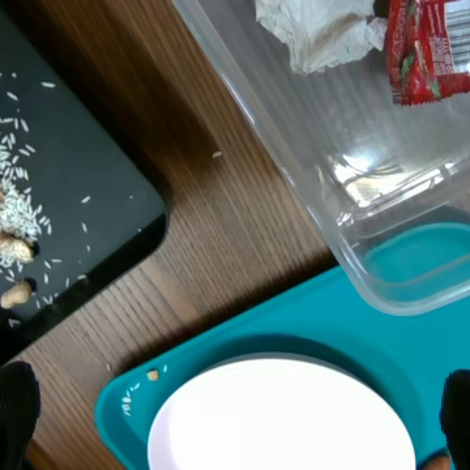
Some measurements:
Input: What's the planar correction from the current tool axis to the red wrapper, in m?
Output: The move is 0.093 metres right and 0.072 metres up.
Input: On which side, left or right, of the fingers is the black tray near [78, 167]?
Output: Hmm, left.
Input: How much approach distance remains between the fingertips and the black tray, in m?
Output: Estimated 0.178 metres.
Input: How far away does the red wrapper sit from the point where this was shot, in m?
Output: Somewhere near 0.194 metres.
